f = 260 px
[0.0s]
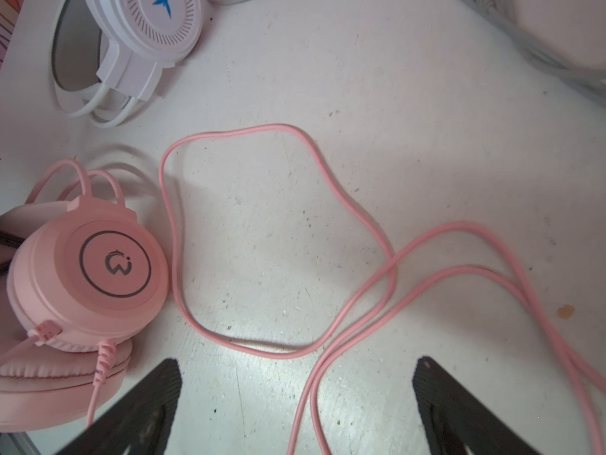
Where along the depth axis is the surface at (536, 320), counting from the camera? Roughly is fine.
15 cm
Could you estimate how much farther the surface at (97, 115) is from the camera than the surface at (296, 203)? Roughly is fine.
11 cm
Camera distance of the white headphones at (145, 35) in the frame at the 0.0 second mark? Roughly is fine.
22 cm
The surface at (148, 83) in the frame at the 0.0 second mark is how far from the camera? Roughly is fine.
25 cm
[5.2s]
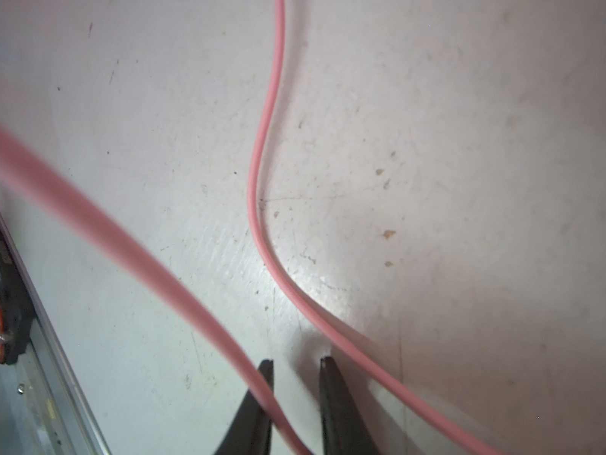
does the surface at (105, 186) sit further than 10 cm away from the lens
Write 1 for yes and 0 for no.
1
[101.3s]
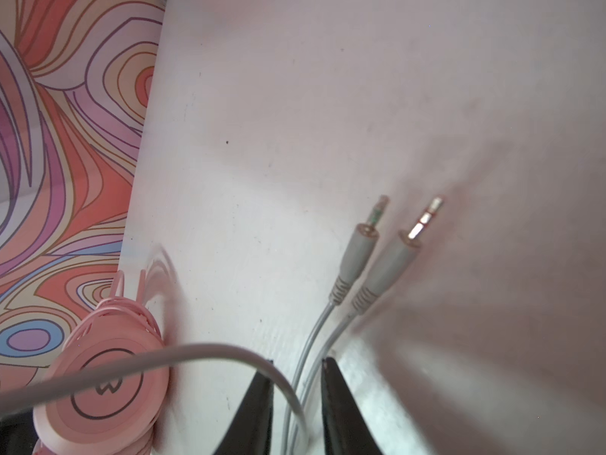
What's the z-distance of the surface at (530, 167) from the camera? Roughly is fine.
7 cm
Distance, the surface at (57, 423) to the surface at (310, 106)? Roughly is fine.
29 cm
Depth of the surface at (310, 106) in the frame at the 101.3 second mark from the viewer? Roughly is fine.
15 cm
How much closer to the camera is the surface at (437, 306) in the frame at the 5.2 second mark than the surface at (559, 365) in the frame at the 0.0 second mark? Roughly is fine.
6 cm
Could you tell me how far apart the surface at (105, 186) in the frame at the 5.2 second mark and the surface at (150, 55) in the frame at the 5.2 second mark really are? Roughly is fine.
9 cm
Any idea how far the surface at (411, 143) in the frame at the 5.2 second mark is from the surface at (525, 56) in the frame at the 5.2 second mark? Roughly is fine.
3 cm
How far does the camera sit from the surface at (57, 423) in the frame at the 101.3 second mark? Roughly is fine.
20 cm
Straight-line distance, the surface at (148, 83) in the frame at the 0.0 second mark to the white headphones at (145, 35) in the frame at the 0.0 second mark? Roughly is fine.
4 cm
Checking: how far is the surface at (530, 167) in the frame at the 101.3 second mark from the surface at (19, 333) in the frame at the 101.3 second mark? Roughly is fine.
95 cm
